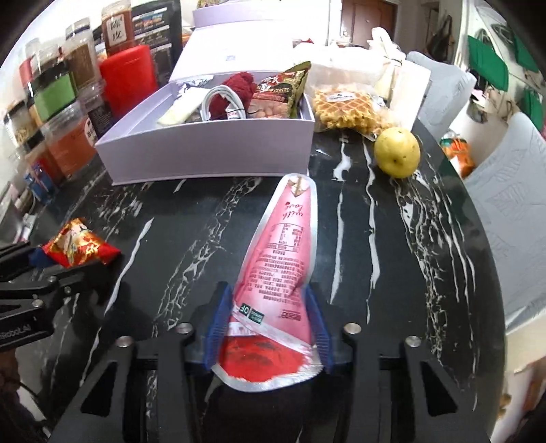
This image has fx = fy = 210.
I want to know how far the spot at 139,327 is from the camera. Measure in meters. 0.111 metres
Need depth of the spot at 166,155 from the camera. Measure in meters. 0.171 metres
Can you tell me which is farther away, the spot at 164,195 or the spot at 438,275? The spot at 164,195
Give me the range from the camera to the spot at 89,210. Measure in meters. 0.174 metres
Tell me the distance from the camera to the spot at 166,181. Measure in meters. 0.194 metres
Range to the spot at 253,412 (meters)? 0.084 metres
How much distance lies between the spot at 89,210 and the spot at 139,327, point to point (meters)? 0.160 metres
